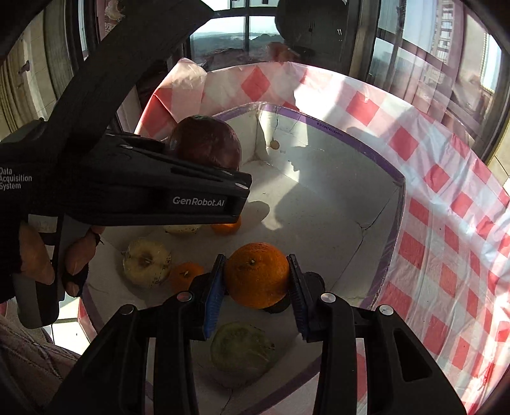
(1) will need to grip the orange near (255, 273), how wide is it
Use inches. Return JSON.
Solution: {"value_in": 1.4}
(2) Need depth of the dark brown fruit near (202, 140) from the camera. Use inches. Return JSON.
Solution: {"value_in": 4.6}
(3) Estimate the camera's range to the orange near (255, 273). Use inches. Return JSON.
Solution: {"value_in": 3.7}
